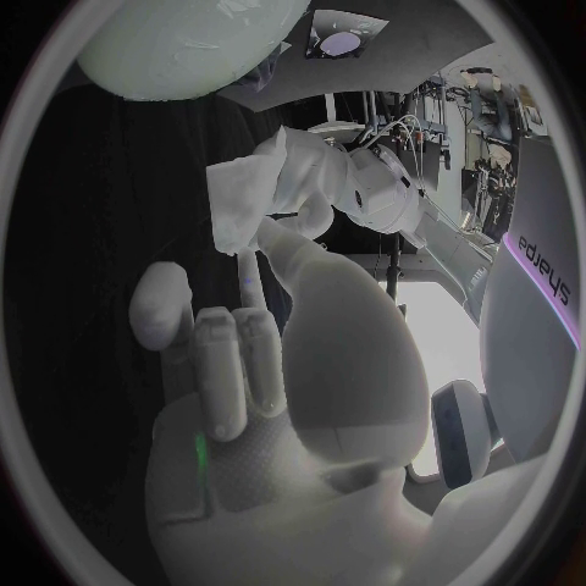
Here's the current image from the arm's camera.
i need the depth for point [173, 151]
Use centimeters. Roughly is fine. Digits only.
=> 46
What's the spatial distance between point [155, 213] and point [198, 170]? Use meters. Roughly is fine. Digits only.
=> 0.27
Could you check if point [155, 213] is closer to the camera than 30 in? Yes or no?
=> yes
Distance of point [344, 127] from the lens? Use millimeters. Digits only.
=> 1024
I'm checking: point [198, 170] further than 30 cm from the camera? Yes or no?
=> yes
